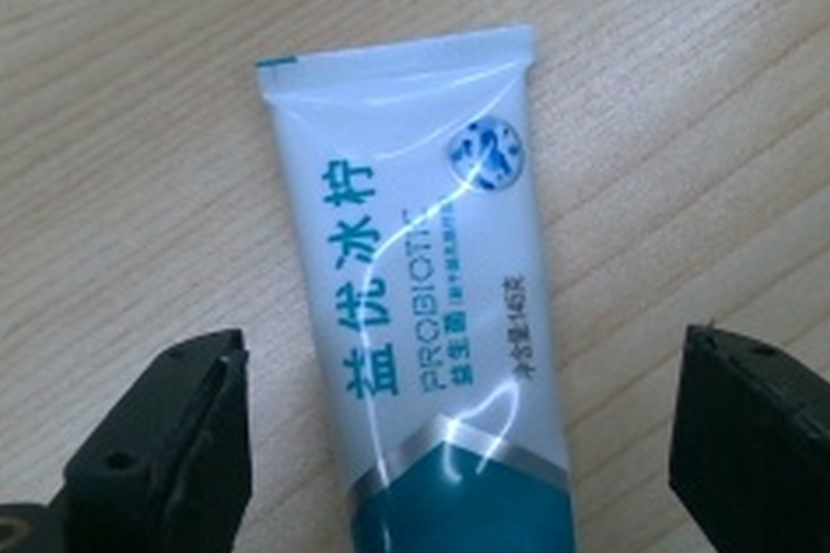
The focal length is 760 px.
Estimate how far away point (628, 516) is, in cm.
13.2
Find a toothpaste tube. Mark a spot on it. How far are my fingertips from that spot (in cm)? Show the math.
Where the fingertips would meet: at (450, 389), depth ≈ 11.4 cm
Toothpaste tube: at (397, 117), depth ≈ 12.3 cm
Ahead = object depth - fingertip depth = 12.3 - 11.4 = 0.9 cm
Right of the fingertips ≈ -0.8 cm
Down from the fingertips ≈ -4.4 cm
Distance = √(ahead² + right² + down²) = √(0.9² + (-0.8)² + (-4.4)²) = 4.6 cm
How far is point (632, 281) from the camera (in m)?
0.132
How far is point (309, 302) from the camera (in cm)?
12.4
